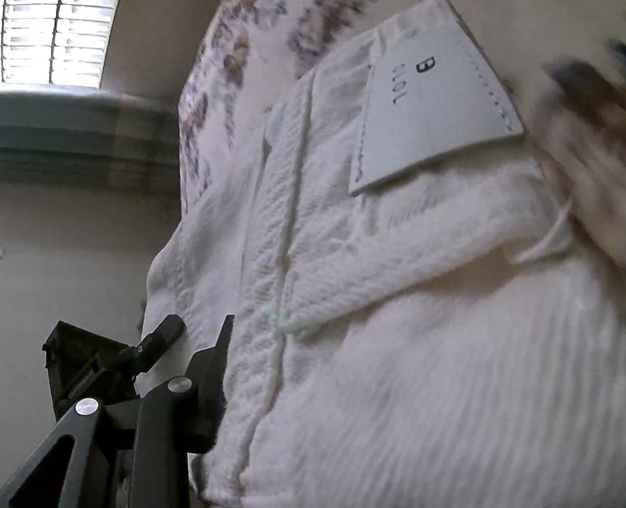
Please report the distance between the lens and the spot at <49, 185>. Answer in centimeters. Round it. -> 148 centimeters
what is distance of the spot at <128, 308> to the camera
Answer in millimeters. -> 1622 millimeters
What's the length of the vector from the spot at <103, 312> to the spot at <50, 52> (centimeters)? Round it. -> 163 centimeters
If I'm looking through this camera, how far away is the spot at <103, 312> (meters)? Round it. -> 1.52 meters
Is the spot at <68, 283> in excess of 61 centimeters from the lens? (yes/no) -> yes
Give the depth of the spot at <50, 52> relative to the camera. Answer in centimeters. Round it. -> 103 centimeters
